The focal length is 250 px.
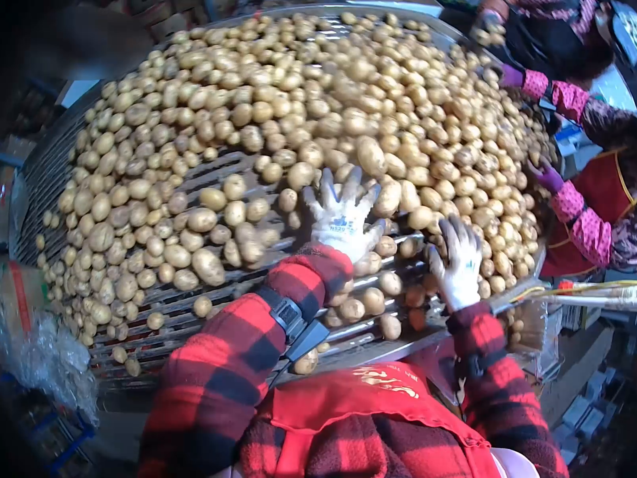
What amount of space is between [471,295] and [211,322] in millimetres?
403

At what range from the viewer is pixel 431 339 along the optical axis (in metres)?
0.468

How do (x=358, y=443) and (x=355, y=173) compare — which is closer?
(x=358, y=443)

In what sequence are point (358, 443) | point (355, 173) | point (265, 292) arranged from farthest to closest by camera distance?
point (355, 173)
point (265, 292)
point (358, 443)

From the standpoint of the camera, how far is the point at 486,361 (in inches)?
11.03

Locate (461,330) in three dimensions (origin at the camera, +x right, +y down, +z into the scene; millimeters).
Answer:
(234, 150, 333)

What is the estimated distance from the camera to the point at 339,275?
0.354 meters

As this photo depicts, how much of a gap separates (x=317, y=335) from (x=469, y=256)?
28.4cm

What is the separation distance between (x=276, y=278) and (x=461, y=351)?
0.325m

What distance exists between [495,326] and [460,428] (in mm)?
221

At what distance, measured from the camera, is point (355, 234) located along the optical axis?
1.290 feet

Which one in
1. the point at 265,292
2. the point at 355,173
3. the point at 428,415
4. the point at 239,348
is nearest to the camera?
the point at 428,415

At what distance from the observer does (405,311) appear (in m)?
0.505

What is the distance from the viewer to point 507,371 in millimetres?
248

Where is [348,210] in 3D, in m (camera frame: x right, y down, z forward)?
(0.050, -0.048, 0.403)

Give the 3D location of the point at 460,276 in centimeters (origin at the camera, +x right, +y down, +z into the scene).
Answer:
(23.4, 6.1, 35.2)

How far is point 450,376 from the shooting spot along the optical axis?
1.100ft

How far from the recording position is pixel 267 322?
28.6cm

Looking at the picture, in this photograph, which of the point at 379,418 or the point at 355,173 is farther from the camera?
the point at 355,173

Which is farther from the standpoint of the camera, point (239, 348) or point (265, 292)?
point (265, 292)

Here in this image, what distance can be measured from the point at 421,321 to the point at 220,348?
1.448 feet

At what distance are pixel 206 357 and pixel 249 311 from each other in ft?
0.268

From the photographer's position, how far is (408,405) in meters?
0.189
